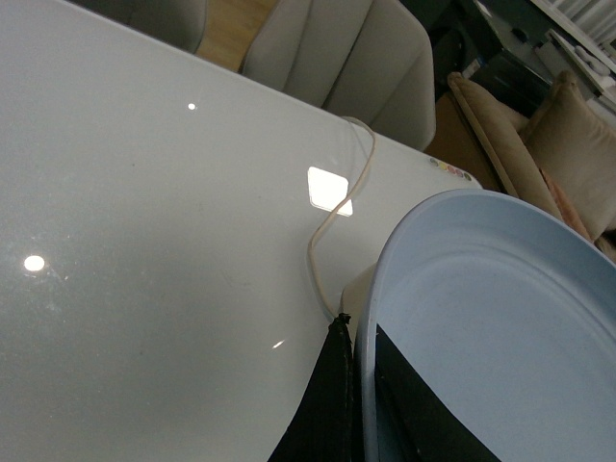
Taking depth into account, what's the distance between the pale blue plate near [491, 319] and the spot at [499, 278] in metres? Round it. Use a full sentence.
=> The pale blue plate near [491, 319] and the spot at [499, 278] are 0.02 meters apart.
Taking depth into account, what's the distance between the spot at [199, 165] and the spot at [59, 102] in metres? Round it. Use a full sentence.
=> The spot at [199, 165] and the spot at [59, 102] are 0.17 meters apart.
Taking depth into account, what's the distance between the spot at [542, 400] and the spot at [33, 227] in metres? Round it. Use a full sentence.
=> The spot at [542, 400] and the spot at [33, 227] are 0.41 meters apart.
